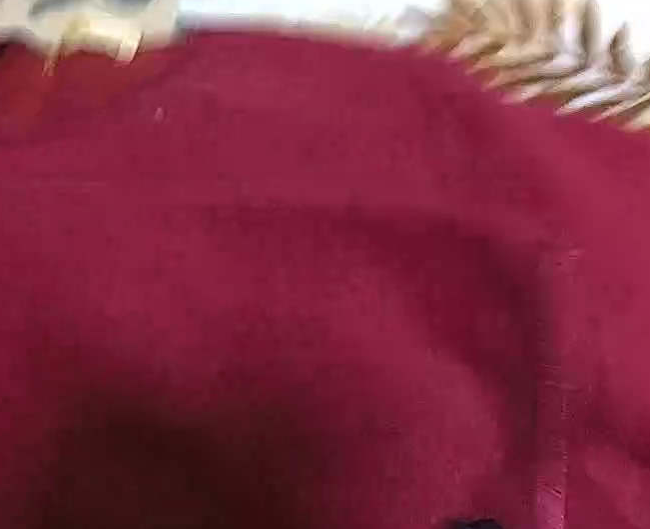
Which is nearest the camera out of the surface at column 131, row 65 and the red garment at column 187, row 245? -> Looks like the red garment at column 187, row 245.
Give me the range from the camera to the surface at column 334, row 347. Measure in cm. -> Roughly 13.6 cm.
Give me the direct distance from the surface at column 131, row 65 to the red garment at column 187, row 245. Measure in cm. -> They're about 11.2 cm apart.
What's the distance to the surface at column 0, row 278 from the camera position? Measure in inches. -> Estimated at 5.9 in.
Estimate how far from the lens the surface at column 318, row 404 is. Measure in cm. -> Estimated at 12.6 cm.
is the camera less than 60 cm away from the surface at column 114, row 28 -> Yes.
